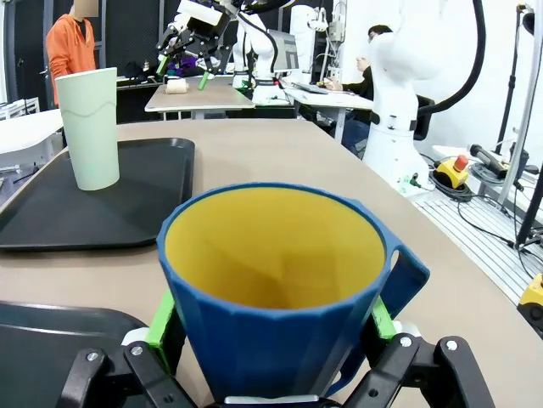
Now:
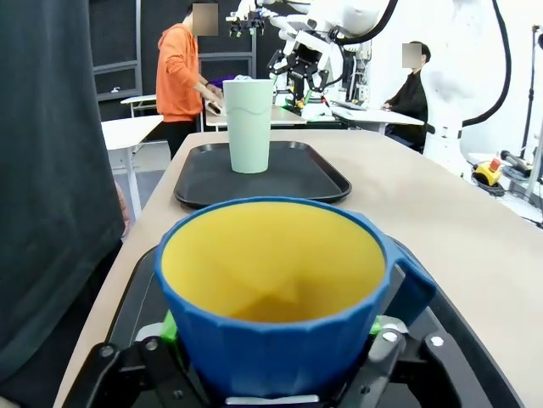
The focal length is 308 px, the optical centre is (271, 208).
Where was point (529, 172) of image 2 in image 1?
[504, 172]
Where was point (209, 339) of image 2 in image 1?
on the gripper
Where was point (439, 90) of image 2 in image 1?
[387, 69]
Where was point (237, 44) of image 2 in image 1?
hidden
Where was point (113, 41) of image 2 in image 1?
hidden
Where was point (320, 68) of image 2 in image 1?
[219, 44]
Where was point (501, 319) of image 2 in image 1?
out of view
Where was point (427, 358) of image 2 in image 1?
on the gripper
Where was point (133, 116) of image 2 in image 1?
hidden
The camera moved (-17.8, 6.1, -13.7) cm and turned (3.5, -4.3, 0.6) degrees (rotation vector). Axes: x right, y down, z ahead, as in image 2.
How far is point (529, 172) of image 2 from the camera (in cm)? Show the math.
Same point in image 1: (504, 172)
Lens distortion: too large to triangulate
Estimated depth ~ 82.7 cm
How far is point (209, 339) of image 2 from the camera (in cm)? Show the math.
Same point in image 1: it moves with the camera, so can't triangulate
Estimated depth ~ 7.3 cm
